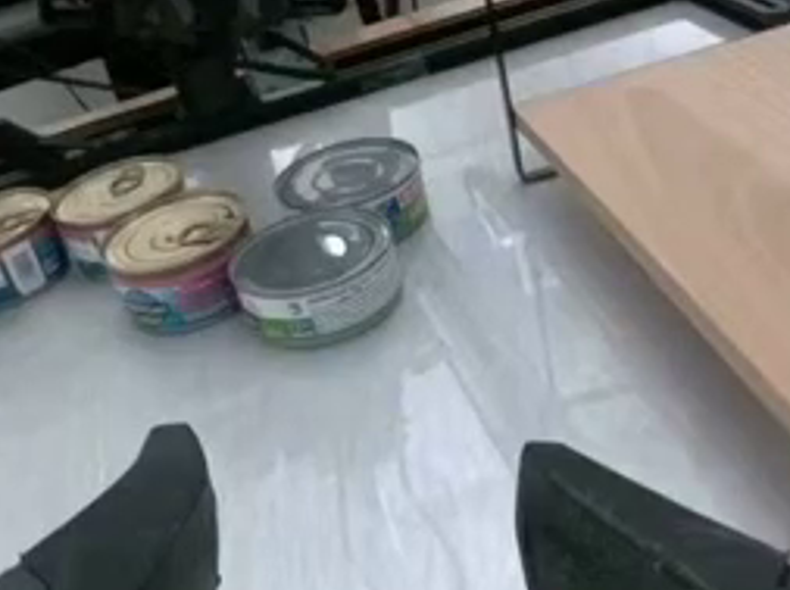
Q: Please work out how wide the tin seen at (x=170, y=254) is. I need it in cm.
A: The tin seen at (x=170, y=254) is roughly 7.0 cm across.
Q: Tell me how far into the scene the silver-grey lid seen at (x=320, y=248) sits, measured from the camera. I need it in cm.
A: The depth of the silver-grey lid seen at (x=320, y=248) is 51.6 cm.
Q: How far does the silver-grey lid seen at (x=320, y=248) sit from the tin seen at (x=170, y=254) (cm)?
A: Measured point to point, the tin seen at (x=170, y=254) and the silver-grey lid seen at (x=320, y=248) are 8.2 cm apart.
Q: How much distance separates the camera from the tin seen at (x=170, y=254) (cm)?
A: The range from the camera to the tin seen at (x=170, y=254) is 53.7 cm.
